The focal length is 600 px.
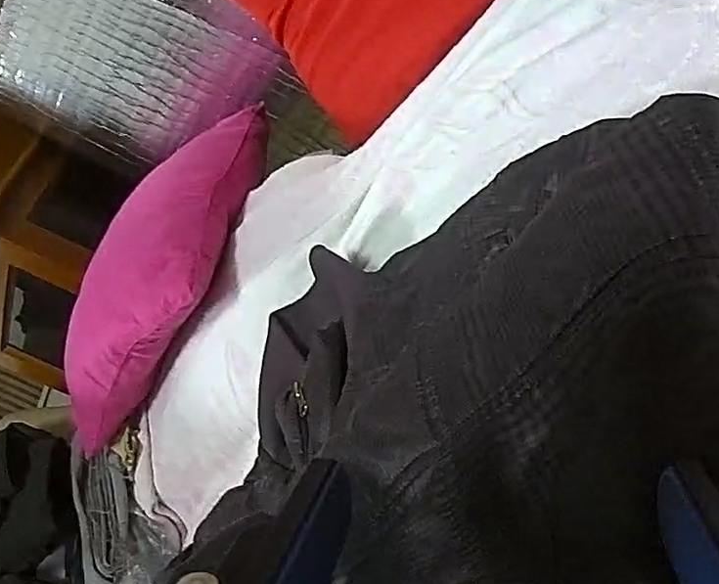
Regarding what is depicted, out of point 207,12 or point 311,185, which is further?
point 207,12

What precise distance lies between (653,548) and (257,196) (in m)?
0.622

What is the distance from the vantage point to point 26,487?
784 mm

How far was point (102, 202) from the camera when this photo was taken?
1029 mm

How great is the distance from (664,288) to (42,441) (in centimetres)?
98.4

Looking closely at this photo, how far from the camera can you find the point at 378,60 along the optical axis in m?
0.612

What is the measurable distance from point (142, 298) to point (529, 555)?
53.8 centimetres

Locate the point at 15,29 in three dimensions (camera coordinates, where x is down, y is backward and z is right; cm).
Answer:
(-42.2, -81.3, -59.8)

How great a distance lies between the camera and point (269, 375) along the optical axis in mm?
484

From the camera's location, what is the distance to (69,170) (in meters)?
1.013

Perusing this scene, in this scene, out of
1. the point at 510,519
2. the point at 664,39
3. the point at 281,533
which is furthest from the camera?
the point at 664,39

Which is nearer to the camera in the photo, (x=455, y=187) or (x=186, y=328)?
(x=455, y=187)

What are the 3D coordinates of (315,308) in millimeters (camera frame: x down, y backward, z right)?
(12, -452, -33)

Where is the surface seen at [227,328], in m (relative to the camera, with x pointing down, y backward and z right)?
(0.036, -0.603, -0.136)

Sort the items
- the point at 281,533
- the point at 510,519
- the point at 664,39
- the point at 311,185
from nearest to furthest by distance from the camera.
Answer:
the point at 281,533
the point at 510,519
the point at 664,39
the point at 311,185

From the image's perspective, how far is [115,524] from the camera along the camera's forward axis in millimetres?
753

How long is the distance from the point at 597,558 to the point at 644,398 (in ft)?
0.114

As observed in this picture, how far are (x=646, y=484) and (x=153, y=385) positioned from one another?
72.8cm

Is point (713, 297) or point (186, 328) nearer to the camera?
point (713, 297)

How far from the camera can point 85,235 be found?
3.229 ft

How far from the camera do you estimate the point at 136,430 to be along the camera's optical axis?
77.1 centimetres

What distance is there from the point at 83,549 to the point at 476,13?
32.80 inches

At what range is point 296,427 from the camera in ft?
1.282
